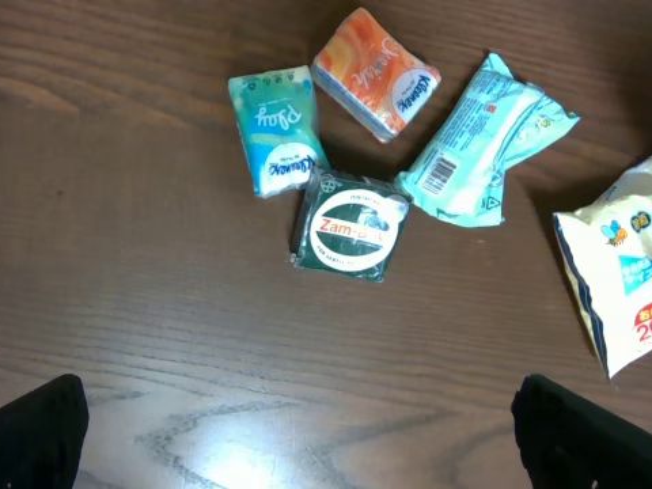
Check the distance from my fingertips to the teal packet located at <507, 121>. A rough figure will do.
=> About 0.27 m
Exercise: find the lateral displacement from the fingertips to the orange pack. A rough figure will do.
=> Right: 0.05 m
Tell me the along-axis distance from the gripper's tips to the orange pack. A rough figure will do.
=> About 0.23 m
